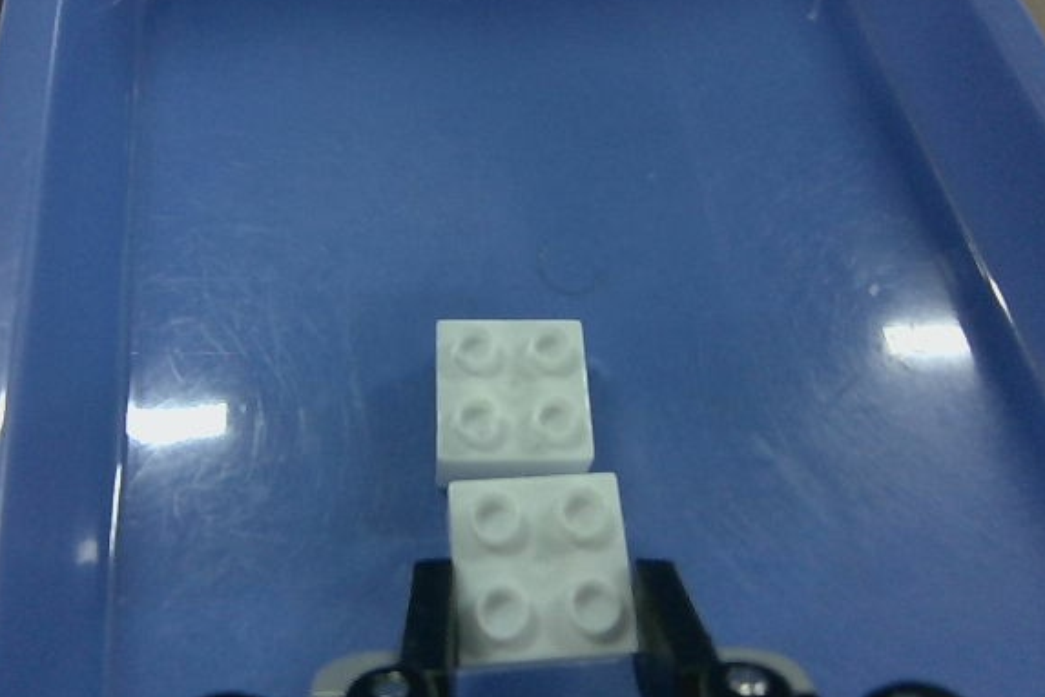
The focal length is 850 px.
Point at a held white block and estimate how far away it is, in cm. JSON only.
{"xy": [540, 575], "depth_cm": 15.1}
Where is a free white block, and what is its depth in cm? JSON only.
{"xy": [515, 398], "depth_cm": 17.8}
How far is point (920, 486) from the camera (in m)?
0.194
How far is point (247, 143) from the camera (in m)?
0.230
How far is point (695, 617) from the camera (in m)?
0.138
